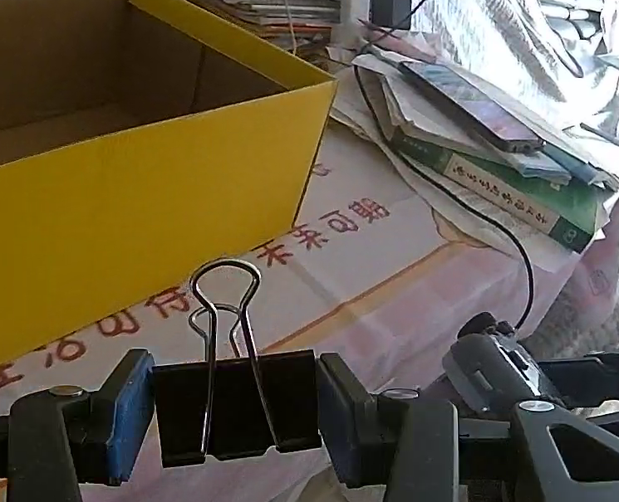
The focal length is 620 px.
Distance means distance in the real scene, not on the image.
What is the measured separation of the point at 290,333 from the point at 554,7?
1997mm

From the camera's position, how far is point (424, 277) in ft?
1.460

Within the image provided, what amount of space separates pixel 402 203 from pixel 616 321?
1.753 ft

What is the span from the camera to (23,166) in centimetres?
22.4

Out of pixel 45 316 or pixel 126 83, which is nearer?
pixel 45 316

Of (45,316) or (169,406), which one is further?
(45,316)

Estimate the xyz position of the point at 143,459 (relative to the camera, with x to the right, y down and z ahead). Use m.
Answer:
(-0.074, 0.097, 0.268)

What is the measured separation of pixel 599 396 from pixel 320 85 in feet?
0.757

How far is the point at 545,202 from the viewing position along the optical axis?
21.19 inches

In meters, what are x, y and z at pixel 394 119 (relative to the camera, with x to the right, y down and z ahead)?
(0.078, -0.118, 0.548)

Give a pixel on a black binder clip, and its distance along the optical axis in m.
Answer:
(233,405), 0.138 m

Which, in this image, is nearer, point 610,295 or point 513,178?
point 513,178

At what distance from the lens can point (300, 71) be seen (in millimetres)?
380

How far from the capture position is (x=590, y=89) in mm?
2069

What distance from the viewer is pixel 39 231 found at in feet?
0.825

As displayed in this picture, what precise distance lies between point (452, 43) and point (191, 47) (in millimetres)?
1096

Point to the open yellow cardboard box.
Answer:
[86, 131]

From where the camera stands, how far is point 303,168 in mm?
394

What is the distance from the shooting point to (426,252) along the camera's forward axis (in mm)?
468
